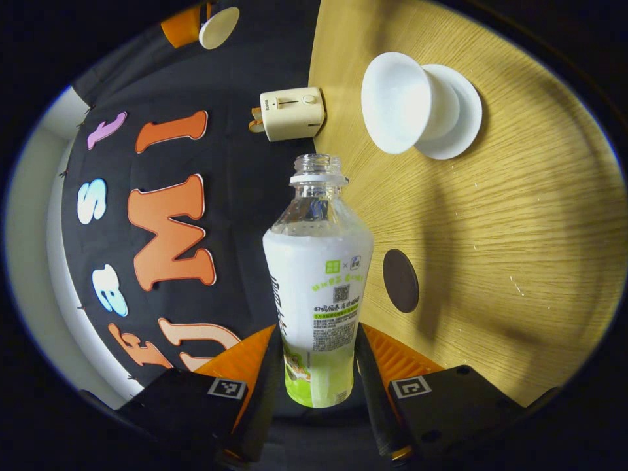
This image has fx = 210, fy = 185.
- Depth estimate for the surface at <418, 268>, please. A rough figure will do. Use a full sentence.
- The camera is separated from the surface at <418, 268> by 218 mm.
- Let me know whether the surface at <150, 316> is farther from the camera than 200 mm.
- yes
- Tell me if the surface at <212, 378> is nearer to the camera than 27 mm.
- no
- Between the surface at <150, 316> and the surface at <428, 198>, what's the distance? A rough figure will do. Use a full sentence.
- The distance separating the surface at <150, 316> and the surface at <428, 198> is roughly 777 mm.
